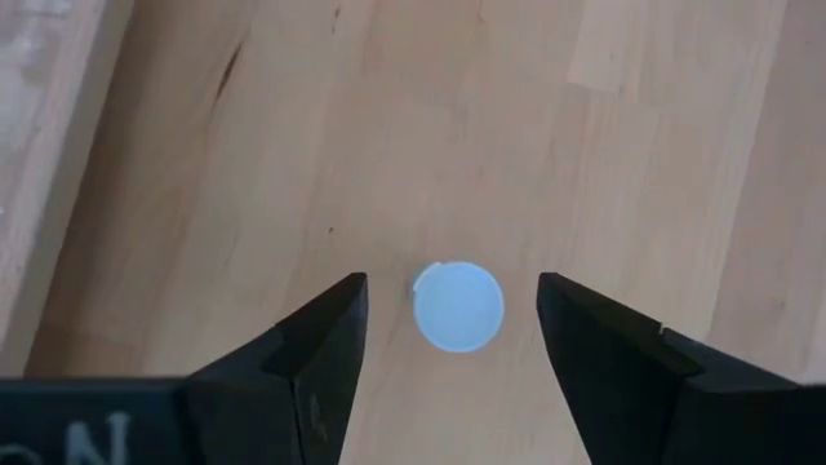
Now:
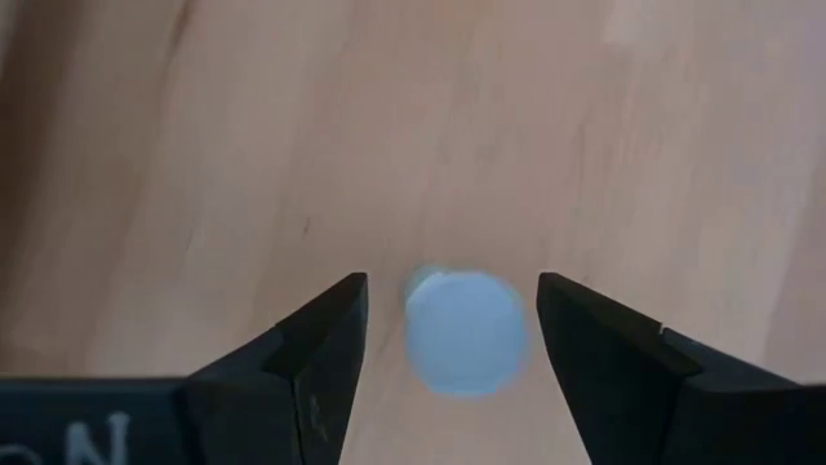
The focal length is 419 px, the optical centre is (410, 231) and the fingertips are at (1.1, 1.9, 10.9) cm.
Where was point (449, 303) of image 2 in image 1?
[446, 284]
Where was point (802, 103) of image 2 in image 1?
[734, 127]
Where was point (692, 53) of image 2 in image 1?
[643, 85]
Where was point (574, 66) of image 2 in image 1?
[545, 97]
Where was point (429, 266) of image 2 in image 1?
[430, 261]
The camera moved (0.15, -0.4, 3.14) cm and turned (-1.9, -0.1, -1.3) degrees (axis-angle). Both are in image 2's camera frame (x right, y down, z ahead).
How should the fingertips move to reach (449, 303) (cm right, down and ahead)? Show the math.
In image 1: (446, 284)
Lens distortion: small
Without the rotation = (446, 284) rotated by (1.9, 0.1, 1.3) degrees = (446, 271)
Shift in y = 271 - 303 = -32 px
Pixels from centre = 271 - 231 = 40 px
Depth = (focal length * move down - pixels from centre * move ahead) / shift = (419 * (-0.4) - 40 * 3.14) / (-32) = (-167.6 - 125.6) / (-32) = -293.2 / (-32) = 9.2 cm
Right of the camera = (x - centre x) * depth / focal length = (449 - 410) * 9.2 / 419 = 0.9 cm
Down from the camera = (y - centre y) * depth / focal length = (303 - 231) * 9.2 / 419 = 1.6 cm
Offset = (right, down, depth) - fingertips = (0.9, 1.6, 9.2) - (1.1, 1.9, 10.9) = (-0.2, -0.3, -1.7) cm
Between the fingers? yes
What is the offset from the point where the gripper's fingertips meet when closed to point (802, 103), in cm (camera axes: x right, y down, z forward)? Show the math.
In image 1: (734, 127)
Lens distortion: small
Without the rotation = (734, 127) rotated by (1.9, 0.1, 1.3) degrees = (740, 119)
Shift in x = 740 - 802 = -62 px
Pixels from centre = 740 - 410 = 330 px
Depth = (focal length * move right - pixels from centre * move ahead) / shift = (419 * 0.15 - 330 * 3.14) / (-62) = (62.85 - 1036.2) / (-62) = -973.35 / (-62) = 15.7 cm
Right of the camera: about 14.9 cm
Down from the camera: about -4.9 cm
Offset = (right, down, depth) - fingertips = (14.9, -4.9, 15.7) - (1.1, 1.9, 10.9) = (13.8, -6.8, 4.8) cm
Between the fingers? no
